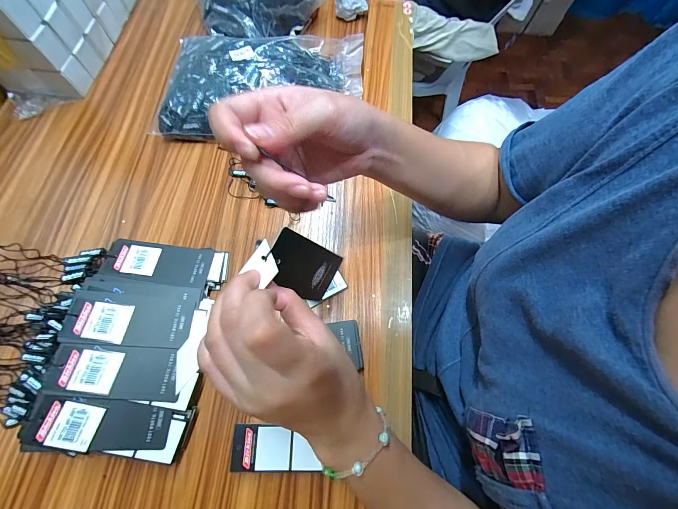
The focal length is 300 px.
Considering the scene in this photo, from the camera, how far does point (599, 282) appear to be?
7.10 inches

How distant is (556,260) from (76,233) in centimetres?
50.2

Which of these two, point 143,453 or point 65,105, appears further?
point 65,105

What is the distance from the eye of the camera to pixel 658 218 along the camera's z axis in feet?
0.502

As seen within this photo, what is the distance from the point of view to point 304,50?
439 millimetres

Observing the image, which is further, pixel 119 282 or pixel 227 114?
pixel 119 282

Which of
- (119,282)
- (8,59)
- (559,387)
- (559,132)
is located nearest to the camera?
(559,387)

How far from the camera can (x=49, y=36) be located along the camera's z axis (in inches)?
15.65

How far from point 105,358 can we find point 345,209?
0.968 feet

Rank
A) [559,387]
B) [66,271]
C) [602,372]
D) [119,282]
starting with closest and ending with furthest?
[602,372], [559,387], [119,282], [66,271]

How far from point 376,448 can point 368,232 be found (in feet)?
0.781

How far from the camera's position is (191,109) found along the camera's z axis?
0.401 meters

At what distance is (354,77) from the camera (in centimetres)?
44.2

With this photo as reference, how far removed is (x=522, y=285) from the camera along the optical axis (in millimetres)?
222

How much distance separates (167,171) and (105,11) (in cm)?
30.6

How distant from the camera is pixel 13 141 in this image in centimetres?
41.9

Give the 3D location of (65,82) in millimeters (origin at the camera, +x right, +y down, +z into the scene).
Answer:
(-395, -248, 433)

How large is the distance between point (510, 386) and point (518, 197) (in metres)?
0.175

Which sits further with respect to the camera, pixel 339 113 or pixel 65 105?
pixel 65 105

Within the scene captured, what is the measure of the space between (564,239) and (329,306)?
22.9 cm

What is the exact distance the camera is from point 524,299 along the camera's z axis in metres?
0.217

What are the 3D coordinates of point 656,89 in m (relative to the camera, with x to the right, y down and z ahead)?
(0.175, -0.091, 0.166)

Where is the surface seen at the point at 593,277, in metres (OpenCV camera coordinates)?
(0.156, 0.014, 0.184)
